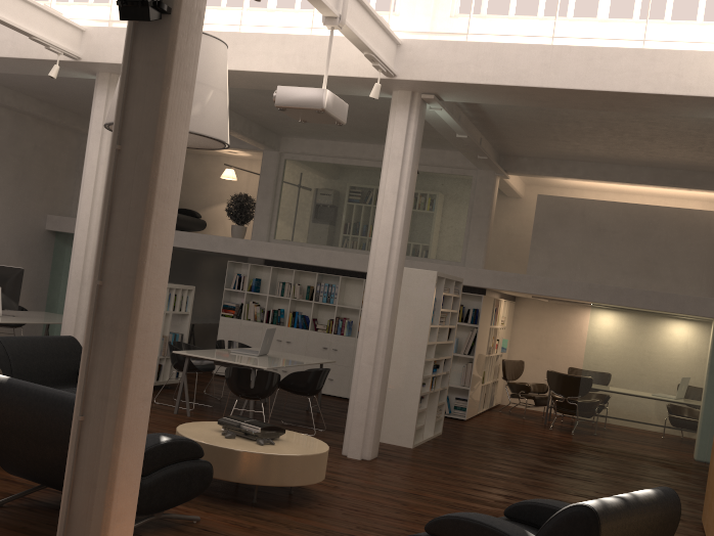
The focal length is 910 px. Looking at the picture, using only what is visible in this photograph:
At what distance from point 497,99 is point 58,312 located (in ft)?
41.6

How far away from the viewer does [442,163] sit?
61.3 feet

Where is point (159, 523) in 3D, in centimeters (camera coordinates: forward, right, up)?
(783, -173, -223)

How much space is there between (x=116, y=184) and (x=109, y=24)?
7.65 m

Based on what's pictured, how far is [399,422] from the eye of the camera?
1376 centimetres

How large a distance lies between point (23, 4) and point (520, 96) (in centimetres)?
659

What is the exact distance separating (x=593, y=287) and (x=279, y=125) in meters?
6.92

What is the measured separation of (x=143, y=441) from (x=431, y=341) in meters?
8.29

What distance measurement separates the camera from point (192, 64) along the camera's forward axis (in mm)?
6487

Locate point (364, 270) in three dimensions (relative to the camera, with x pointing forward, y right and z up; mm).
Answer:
(18077, 149, -54)

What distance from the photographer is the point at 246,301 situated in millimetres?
19341

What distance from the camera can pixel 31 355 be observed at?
10.9 metres

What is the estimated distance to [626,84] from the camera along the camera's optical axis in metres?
10.7

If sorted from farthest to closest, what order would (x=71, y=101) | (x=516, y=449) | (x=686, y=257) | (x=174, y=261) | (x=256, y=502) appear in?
(x=174, y=261)
(x=71, y=101)
(x=686, y=257)
(x=516, y=449)
(x=256, y=502)

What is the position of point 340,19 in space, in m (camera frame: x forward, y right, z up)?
(9.48, -0.18, 2.57)

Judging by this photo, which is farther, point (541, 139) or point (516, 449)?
point (541, 139)

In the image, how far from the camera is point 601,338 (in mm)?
17008

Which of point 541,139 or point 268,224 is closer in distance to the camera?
point 541,139

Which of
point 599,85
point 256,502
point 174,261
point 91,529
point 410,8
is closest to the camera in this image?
point 91,529

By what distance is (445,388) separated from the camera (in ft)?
50.7

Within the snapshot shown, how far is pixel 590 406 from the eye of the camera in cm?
1698

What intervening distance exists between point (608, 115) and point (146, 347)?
368 inches

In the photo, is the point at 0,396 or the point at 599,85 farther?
the point at 599,85
